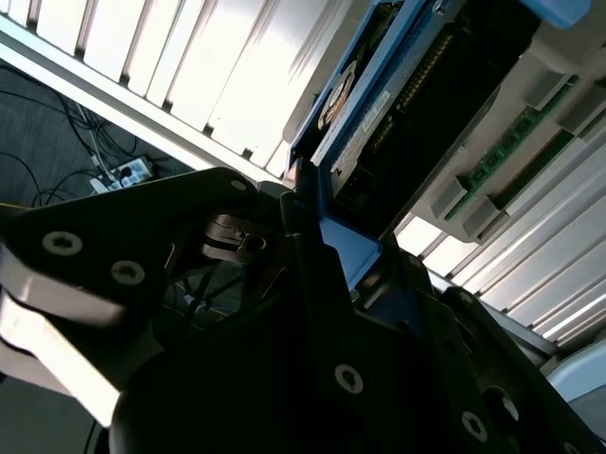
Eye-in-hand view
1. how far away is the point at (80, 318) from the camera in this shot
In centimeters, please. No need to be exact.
Maybe 6cm.
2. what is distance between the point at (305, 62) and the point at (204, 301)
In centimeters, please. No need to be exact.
They're about 100cm apart.
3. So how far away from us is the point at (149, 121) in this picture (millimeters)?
It's about 335mm away.
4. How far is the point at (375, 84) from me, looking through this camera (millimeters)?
137mm, roughly.
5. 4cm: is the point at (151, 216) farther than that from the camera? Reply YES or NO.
YES
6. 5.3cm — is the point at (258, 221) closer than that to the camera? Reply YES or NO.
NO
